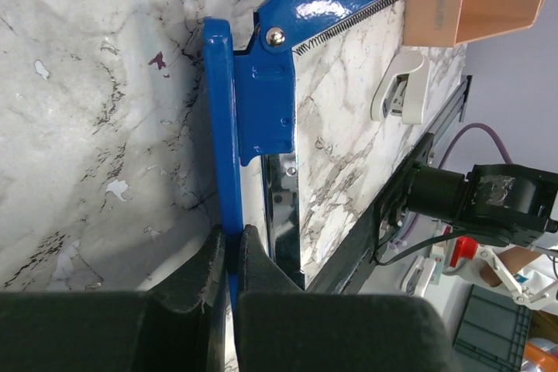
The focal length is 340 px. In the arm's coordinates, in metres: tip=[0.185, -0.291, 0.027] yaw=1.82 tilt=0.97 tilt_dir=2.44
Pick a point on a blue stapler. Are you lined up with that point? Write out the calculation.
Blue stapler: at (249, 75)
Spot straight below the gripper: (206, 220)
Offset right in the picture ≈ -0.007 m (measured in the arm's xy plane; from this camera angle, the point appears right of the landing spot)
Offset up in the picture ≈ 0.067 m
Picture right, in the arm's axes = (cos(yaw), sin(yaw)) = (cos(1.82), sin(1.82)) = (-0.247, 0.969)
Picture up, in the arm's axes = (-sin(yaw), cos(yaw)) = (-0.969, -0.247)
Move = offset right × picture right + offset up × picture up = -0.007 × (-0.247, 0.969) + 0.067 × (-0.969, -0.247) = (-0.063, -0.023) m
Target = tip + move = (0.185, -0.291) + (-0.063, -0.023) = (0.122, -0.314) m
Length of the move = √((-0.063)² + (-0.023)²) = 0.067 m
Lined up (within 0.02 m)? 0.067 ≥ 0.02, so no
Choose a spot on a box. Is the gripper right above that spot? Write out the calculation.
Box: at (448, 23)
Spot straight below the gripper: (206, 220)
Offset right in the picture ≈ 0.241 m
Offset up in the picture ≈ 0.102 m
Picture right, in the arm's axes = (cos(yaw), sin(yaw)) = (cos(1.82), sin(1.82)) = (-0.247, 0.969)
Picture up, in the arm's axes = (-sin(yaw), cos(yaw)) = (-0.969, -0.247)
Move = offset right × picture right + offset up × picture up = 0.241 × (-0.247, 0.969) + 0.102 × (-0.969, -0.247) = (-0.158, 0.208) m
Target = tip + move = (0.185, -0.291) + (-0.158, 0.208) = (0.027, -0.083) m
Length of the move = √((-0.158)² + 0.208²) = 0.261 m
Lined up (within 0.02 m)? 0.261 ≥ 0.02, so no
